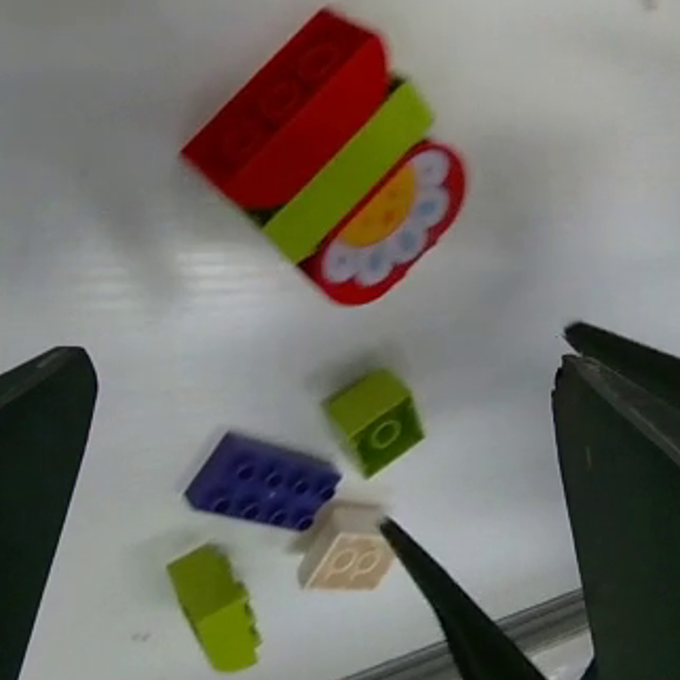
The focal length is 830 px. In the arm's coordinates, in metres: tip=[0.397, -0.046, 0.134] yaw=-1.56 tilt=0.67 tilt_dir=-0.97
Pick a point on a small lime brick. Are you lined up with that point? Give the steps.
Small lime brick: pixel (374, 419)
Going straight down, the gripper lands at: (98, 157)
Gap right in the image: about 0.087 m
Gap up in the image: about -0.122 m
Image right, in the arm's axes = (cos(yaw), sin(yaw)) = (cos(-1.56), sin(-1.56)) = (0.011, -1.000)
Image up, in the arm's axes = (-sin(yaw), cos(yaw)) = (1.000, 0.011)
Move = gap right * image right + gap up * image up = 0.087 * (0.011, -1.000) + (-0.122) * (1.000, 0.011) = (-0.121, -0.088) m
Goal = tip + move = (0.397, -0.046) + (-0.121, -0.088) = (0.276, -0.134) m
Distance to move = sqrt((-0.121)^2 + (-0.088)^2) = 0.150 m
Lined up (within 0.02 m)? 0.150 >= 0.02, so no
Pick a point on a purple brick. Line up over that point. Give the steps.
Purple brick: pixel (265, 482)
Going straight down, the gripper lands at: (98, 157)
Gap right in the image: about 0.042 m
Gap up in the image: about -0.141 m
Image right, in the arm's axes = (cos(yaw), sin(yaw)) = (cos(-1.56), sin(-1.56)) = (0.011, -1.000)
Image up, in the arm's axes = (-sin(yaw), cos(yaw)) = (1.000, 0.011)
Move = gap right * image right + gap up * image up = 0.042 * (0.011, -1.000) + (-0.141) * (1.000, 0.011) = (-0.141, -0.044) m
Goal = tip + move = (0.397, -0.046) + (-0.141, -0.044) = (0.256, -0.090) m
Distance to move = sqrt((-0.141)^2 + (-0.044)^2) = 0.148 m
Lined up before moving (within 0.02 m)? 0.148 >= 0.02, so no
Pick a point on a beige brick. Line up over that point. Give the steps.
Beige brick: pixel (349, 550)
Going straight down, the gripper lands at: (98, 157)
Gap right in the image: about 0.078 m
Gap up in the image: about -0.196 m
Image right, in the arm's axes = (cos(yaw), sin(yaw)) = (cos(-1.56), sin(-1.56)) = (0.011, -1.000)
Image up, in the arm's axes = (-sin(yaw), cos(yaw)) = (1.000, 0.011)
Move = gap right * image right + gap up * image up = 0.078 * (0.011, -1.000) + (-0.196) * (1.000, 0.011) = (-0.195, -0.080) m
Goal = tip + move = (0.397, -0.046) + (-0.195, -0.080) = (0.202, -0.126) m
Distance to move = sqrt((-0.195)^2 + (-0.080)^2) = 0.211 m
Lined up before moving (within 0.02 m)? 0.211 >= 0.02, so no
